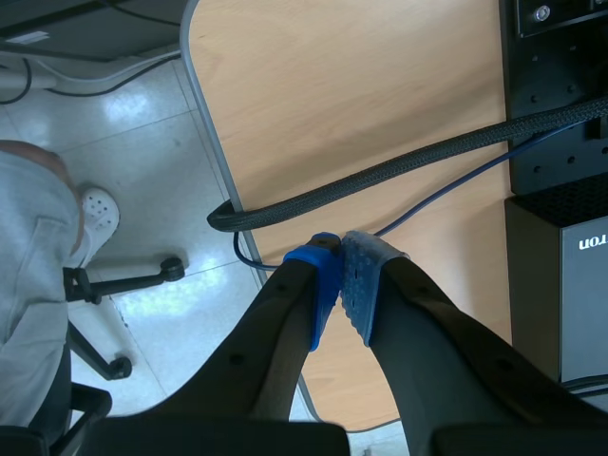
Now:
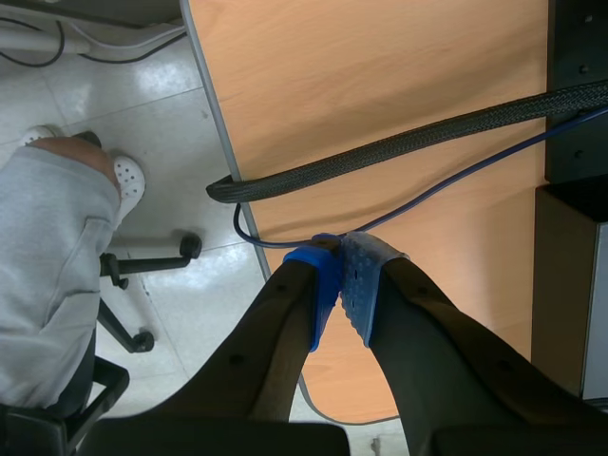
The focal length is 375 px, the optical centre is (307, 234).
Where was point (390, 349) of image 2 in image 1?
on the gripper
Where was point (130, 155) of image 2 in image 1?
[102, 186]
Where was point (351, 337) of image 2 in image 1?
[351, 347]
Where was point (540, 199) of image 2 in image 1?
[508, 210]
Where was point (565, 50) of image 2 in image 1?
[518, 84]
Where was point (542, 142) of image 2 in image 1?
[507, 160]
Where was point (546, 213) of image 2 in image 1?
[515, 221]
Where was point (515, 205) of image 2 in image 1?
[488, 216]
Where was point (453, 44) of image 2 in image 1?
[426, 81]
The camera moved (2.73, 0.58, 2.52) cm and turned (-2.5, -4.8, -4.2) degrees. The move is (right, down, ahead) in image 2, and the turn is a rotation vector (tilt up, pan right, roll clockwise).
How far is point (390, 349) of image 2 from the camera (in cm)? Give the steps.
Same point in image 1: it moves with the camera, so can't triangulate
Depth by eye: about 9.9 cm
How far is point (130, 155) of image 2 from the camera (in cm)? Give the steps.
Same point in image 1: (102, 186)
Lens distortion: small
With the camera's turn undone = (102, 186) rotated by (2.5, 4.8, 4.2) degrees = (144, 158)
Parallax in x = 144 - 130 = 14 px
Pixels from centre = 144 - 307 = -163 px
Depth = (focal length * move right - pixels from centre * move ahead) / parallax = (375 * 2.73 - (-163) * 2.52) / 14 = (1023.75 - (-410.76)) / 14 = 1434.51 / 14 = 102.5 cm
